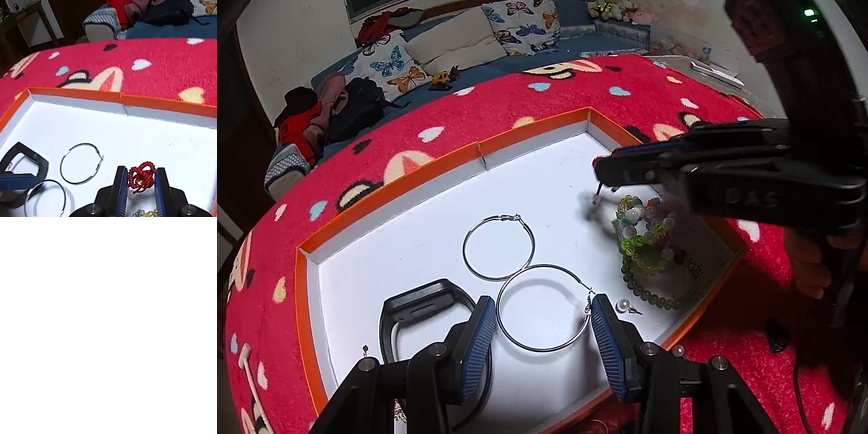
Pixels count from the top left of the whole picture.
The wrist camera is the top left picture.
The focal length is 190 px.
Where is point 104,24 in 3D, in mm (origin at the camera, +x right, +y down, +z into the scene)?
(-39, -540, 1167)

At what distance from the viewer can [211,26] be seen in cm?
103.1

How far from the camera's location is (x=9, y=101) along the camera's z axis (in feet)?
1.27

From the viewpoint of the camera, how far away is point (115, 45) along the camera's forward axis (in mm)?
385

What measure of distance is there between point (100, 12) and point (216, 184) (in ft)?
4.30

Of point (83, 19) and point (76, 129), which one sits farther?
point (83, 19)

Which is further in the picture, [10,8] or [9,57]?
[10,8]

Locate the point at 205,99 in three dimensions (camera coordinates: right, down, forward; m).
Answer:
(0.113, -0.012, 0.204)

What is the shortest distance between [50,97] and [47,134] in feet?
0.21

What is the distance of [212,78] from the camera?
224 mm

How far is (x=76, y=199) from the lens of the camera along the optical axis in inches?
6.72

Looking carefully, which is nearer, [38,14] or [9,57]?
[9,57]

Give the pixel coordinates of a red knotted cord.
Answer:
[142, 179]

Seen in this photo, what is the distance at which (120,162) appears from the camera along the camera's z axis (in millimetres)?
184

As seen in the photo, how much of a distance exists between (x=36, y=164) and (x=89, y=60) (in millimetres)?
237

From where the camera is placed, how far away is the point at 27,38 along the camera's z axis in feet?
9.03

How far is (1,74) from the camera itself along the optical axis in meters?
2.62

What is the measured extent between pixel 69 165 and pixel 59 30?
2.60 m
